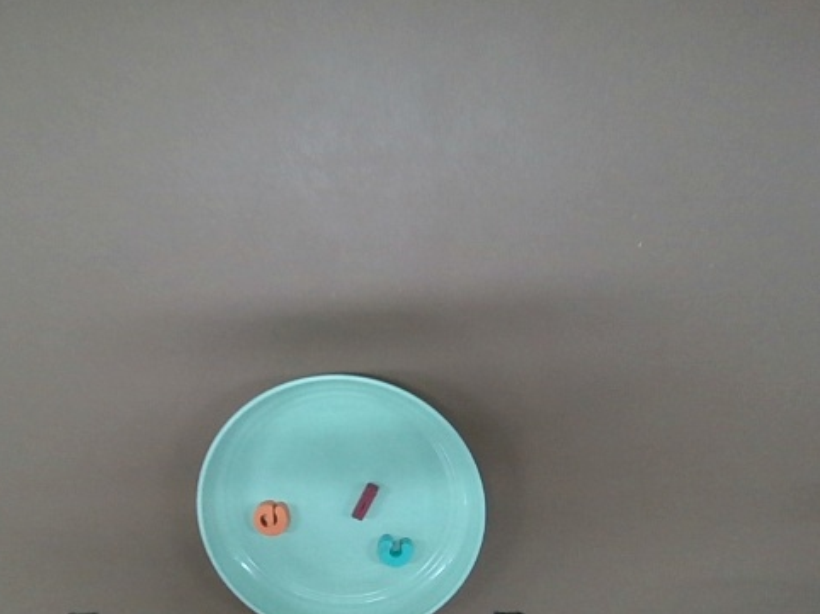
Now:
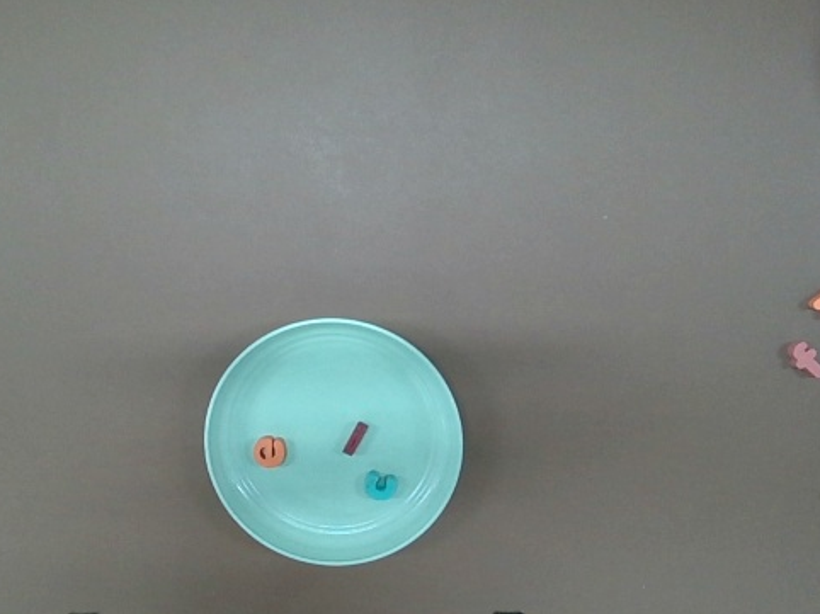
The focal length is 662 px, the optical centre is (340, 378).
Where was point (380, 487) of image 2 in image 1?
[395, 552]
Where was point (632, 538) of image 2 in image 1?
[679, 598]
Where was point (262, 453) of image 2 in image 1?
[263, 520]
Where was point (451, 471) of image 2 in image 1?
[473, 536]
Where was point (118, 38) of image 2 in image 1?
[77, 69]
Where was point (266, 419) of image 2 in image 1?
[265, 483]
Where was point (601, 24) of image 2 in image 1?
[629, 23]
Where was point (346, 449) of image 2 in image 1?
[355, 513]
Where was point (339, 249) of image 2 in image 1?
[337, 293]
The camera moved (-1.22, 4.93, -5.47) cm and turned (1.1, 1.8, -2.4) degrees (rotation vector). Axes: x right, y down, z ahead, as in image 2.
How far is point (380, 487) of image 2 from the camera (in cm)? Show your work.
Match in image 1: (395, 552)
Lens distortion: small
Corrected for the turn = (395, 552) rotated by (-1.1, -1.8, 2.4) degrees = (367, 567)
Parallax in y = 567 - 487 = 80 px
Pixels from centre = 567 - 378 = 189 px
Depth = (focal length × move down - pixels from centre × move ahead) / parallax = (662 × 4.93 - 189 × (-5.47)) / 80 = (3263.66 - (-1033.83)) / 80 = 4297.49 / 80 = 53.7 cm
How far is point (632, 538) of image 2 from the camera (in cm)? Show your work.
Match in image 1: (679, 598)
Lens distortion: small
Corrected for the turn = (679, 598) rotated by (-1.1, -1.8, 2.4) degrees = (646, 622)
Parallax in y = 622 - 538 = 84 px
Pixels from centre = 622 - 378 = 244 px
Depth = (focal length × move down - pixels from centre × move ahead) / parallax = (662 × 4.93 - 244 × (-5.47)) / 84 = (3263.66 - (-1334.68)) / 84 = 4598.34 / 84 = 54.7 cm
